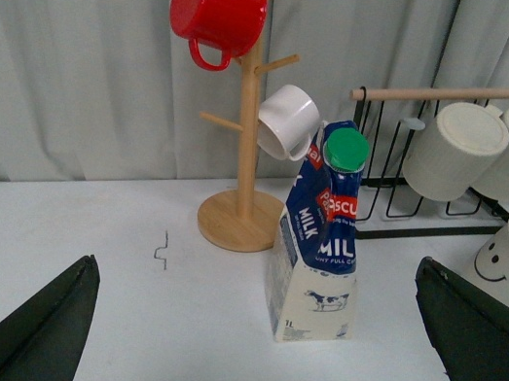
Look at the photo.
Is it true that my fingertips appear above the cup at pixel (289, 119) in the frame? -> No.
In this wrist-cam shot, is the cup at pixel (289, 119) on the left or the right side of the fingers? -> Should be right.
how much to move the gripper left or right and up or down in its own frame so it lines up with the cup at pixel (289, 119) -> Move 3.1 inches right and 3.8 inches down.
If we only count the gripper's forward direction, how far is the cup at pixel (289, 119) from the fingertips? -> Around 13.6 inches to go.
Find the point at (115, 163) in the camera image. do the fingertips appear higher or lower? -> The fingertips are lower in the camera image.
